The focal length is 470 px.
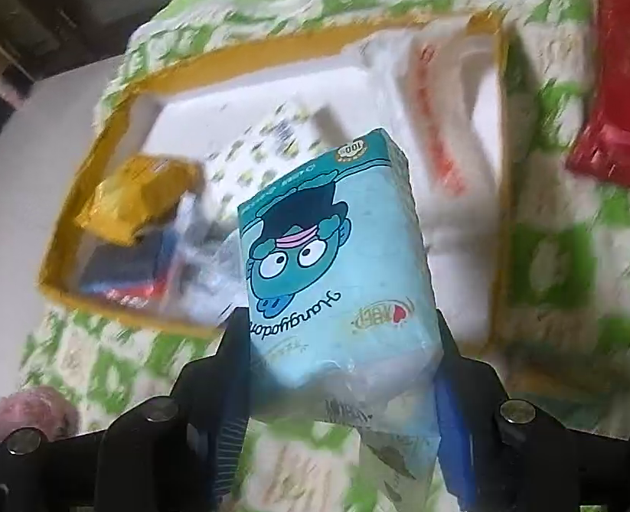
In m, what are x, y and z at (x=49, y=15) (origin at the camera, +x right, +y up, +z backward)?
(-1.214, 1.030, -1.661)

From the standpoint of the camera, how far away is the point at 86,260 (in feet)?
1.052

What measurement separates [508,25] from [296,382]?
237 millimetres

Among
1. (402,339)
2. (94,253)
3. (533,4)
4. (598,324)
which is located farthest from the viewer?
(94,253)

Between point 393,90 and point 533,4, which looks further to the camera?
point 533,4

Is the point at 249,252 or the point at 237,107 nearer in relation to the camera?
the point at 249,252

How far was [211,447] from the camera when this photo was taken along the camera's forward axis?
0.080 m

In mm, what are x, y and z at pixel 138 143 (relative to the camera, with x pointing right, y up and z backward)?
(-148, 90, -365)

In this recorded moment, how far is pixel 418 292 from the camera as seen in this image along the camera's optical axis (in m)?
0.097

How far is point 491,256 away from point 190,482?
168 mm

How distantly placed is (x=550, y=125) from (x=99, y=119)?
1.439 feet

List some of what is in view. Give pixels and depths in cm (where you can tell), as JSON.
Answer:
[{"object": "yellow-rimmed tray", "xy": [89, 175]}, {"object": "pink glove", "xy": [31, 416], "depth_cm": 18.5}, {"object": "light blue tissue pack", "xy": [334, 252], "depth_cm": 11.0}]

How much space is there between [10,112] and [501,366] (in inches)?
112.45

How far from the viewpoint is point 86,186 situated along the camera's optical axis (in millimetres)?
330

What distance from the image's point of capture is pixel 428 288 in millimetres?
99

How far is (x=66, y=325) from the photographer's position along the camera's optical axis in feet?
1.067

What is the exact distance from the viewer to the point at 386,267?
0.101 m

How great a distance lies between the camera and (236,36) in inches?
13.05
